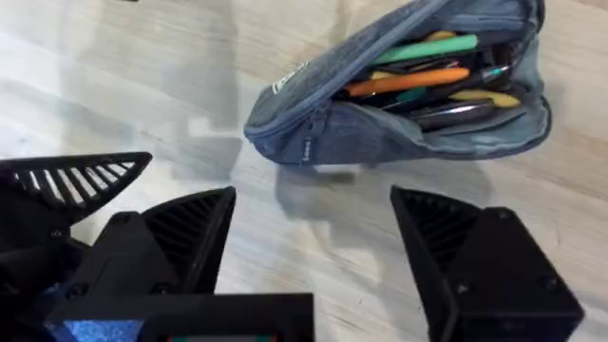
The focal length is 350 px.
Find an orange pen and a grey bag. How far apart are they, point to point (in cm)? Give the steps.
Orange pen: pixel (433, 77), depth ≈ 24.7 cm
Grey bag: pixel (307, 128), depth ≈ 25.5 cm
Difference across the image ≈ 9.7 cm
Depth difference = 25.5 - 24.7 = 0.8 cm
Straight-line distance = √(difference across the image² + depth difference²) = √(9.7² + 0.8²) = 9.7 cm
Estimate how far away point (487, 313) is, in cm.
10.0
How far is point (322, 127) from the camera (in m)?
0.251
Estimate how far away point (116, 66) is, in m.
0.356
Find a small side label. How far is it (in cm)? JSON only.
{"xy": [277, 85], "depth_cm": 28.6}
